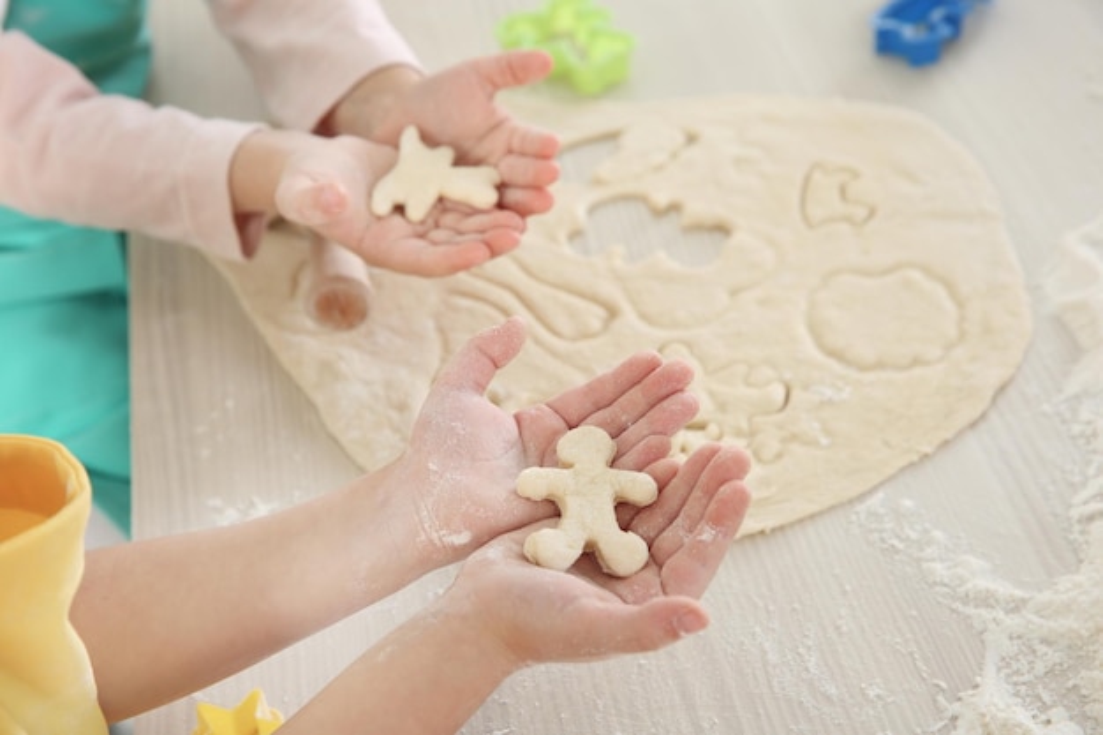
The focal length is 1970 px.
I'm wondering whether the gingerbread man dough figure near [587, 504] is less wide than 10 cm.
Yes.

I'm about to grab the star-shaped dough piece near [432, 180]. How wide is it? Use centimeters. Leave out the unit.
4.5

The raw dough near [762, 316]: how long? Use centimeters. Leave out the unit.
39.5

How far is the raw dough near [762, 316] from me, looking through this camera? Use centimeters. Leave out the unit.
98.8

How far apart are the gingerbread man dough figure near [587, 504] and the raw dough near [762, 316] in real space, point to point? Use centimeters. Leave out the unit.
22.9

